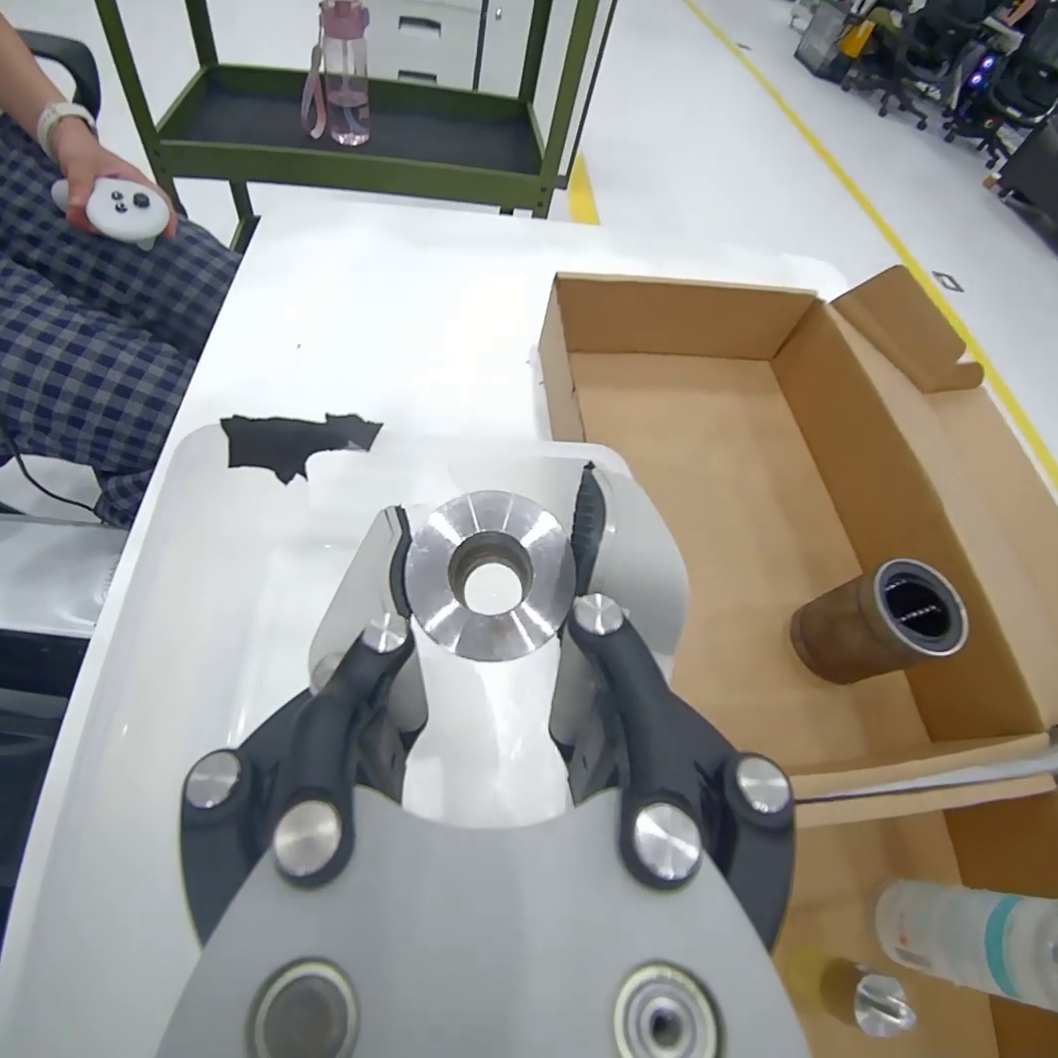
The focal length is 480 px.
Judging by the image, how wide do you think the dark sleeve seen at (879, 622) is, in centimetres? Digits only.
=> 5.2
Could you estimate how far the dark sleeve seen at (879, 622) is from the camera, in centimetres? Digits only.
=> 22.2
